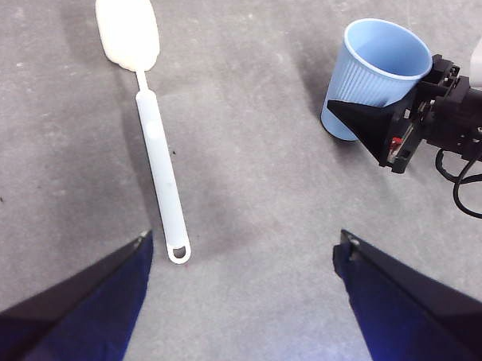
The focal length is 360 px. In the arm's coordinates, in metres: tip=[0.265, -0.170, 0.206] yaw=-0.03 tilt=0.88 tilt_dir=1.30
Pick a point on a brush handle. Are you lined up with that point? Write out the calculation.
Brush handle: at (171, 213)
Where the gripper would land if lowered vertically: (181, 309)
Error right in the image ≈ -0.017 m
Error up in the image ≈ 0.076 m
Image right, in the arm's axes = (cos(yaw), sin(yaw)) = (cos(-0.03), sin(-0.03)) = (1.000, -0.030)
Image up, in the arm's axes = (-sin(yaw), cos(yaw)) = (0.030, 1.000)
Move = error right × image right + error up × image up = -0.017 × (1.000, -0.030) + 0.076 × (0.030, 1.000) = (-0.015, 0.077) m
Goal = tip + move = (0.265, -0.170) + (-0.015, 0.077) = (0.250, -0.093) m
Distance to move = √((-0.015)² + 0.077²) = 0.078 m
Lined up (within 0.02 m)? 0.078 ≥ 0.02, so no
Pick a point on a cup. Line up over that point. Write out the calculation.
Cup: at (384, 59)
Where the gripper would land if lowered vertically: (181, 309)
Error right in the image ≈ 0.174 m
Error up in the image ≈ 0.233 m
Image right, in the arm's axes = (cos(yaw), sin(yaw)) = (cos(-0.03), sin(-0.03)) = (1.000, -0.030)
Image up, in the arm's axes = (-sin(yaw), cos(yaw)) = (0.030, 1.000)
Move = error right × image right + error up × image up = 0.174 × (1.000, -0.030) + 0.233 × (0.030, 1.000) = (0.181, 0.228) m
Goal = tip + move = (0.265, -0.170) + (0.181, 0.228) = (0.446, 0.058) m
Distance to move = √(0.181² + 0.228²) = 0.291 m
Lined up before the move (within 0.02 m)? 0.291 ≥ 0.02, so no
